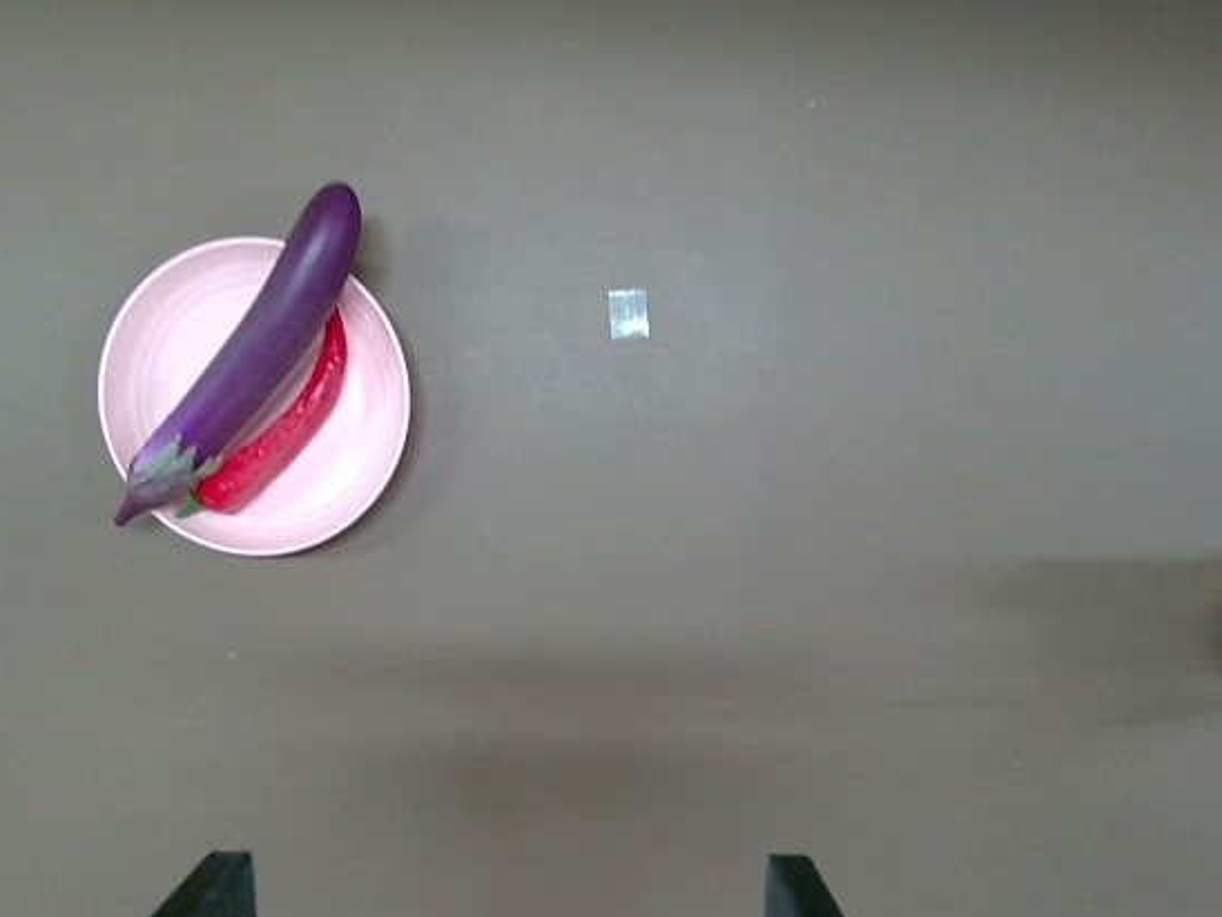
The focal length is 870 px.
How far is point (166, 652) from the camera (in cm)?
58.7
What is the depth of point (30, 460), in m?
0.577
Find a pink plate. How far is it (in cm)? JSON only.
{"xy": [172, 324], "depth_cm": 56.0}
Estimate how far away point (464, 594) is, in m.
0.579
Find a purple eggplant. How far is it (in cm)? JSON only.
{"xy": [183, 451], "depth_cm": 51.5}
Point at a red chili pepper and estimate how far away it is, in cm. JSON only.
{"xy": [262, 458], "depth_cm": 54.6}
